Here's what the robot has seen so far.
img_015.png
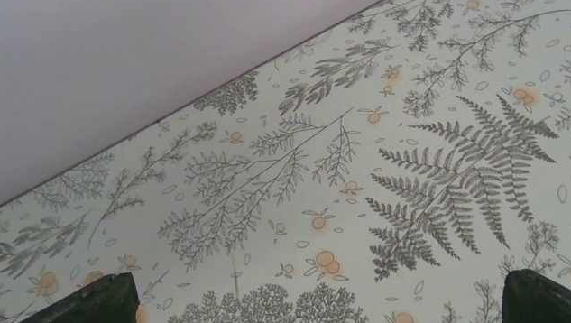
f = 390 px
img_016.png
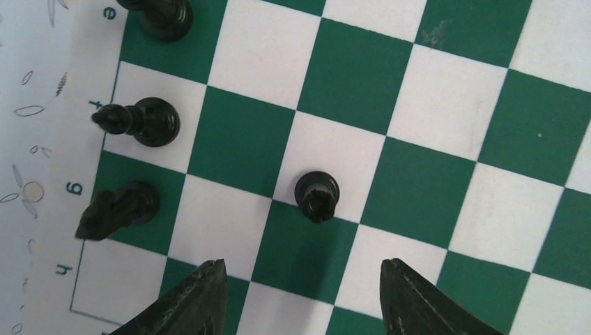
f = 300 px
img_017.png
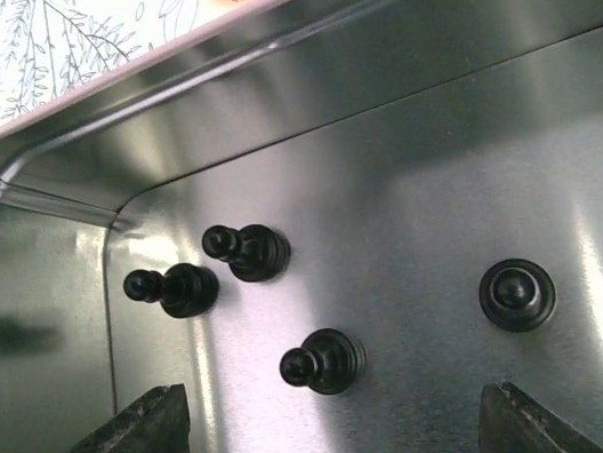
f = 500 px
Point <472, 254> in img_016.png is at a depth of 0.122 m.
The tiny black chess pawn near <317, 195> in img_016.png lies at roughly 0.098 m from the camera.
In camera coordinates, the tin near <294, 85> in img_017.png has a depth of 0.116 m.
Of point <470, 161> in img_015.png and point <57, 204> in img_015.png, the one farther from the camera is point <57, 204> in img_015.png.
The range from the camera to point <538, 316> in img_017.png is 0.103 m.
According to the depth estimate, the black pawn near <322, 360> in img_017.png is 0.112 m from the camera.
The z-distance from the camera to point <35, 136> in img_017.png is 0.116 m.
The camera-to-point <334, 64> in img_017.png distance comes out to 0.110 m.
